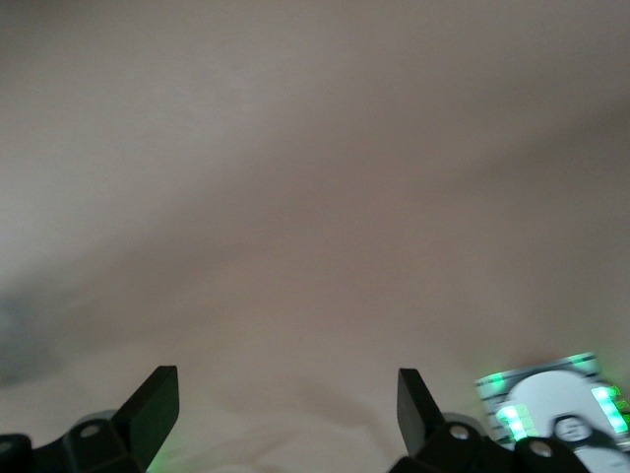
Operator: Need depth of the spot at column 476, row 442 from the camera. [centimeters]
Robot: About 10.0 cm.
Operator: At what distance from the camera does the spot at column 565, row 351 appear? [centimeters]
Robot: 64.3 cm.
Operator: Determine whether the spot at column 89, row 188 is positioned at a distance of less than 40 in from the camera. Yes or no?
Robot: yes
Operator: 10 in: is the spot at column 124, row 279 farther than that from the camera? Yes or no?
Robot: yes
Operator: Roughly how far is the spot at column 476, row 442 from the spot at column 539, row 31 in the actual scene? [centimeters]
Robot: ~53.2 cm
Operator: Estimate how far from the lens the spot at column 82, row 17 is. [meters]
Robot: 0.536 m or so.
